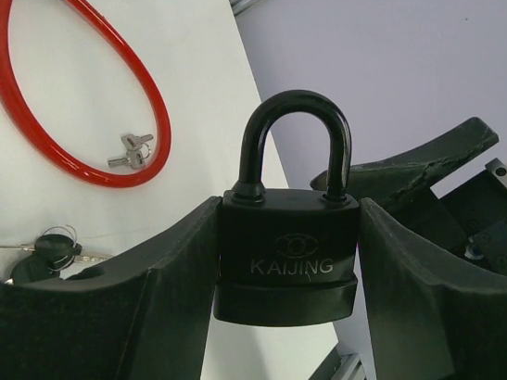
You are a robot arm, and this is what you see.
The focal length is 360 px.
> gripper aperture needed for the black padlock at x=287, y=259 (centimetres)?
roughly 5.1 centimetres
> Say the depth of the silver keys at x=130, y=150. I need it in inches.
roughly 14.2 inches
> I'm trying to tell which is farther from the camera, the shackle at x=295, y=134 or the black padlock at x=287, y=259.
the shackle
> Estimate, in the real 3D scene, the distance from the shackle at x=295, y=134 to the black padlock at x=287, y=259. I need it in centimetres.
roughly 59.1 centimetres
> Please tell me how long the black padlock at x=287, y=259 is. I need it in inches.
roughly 3.5 inches
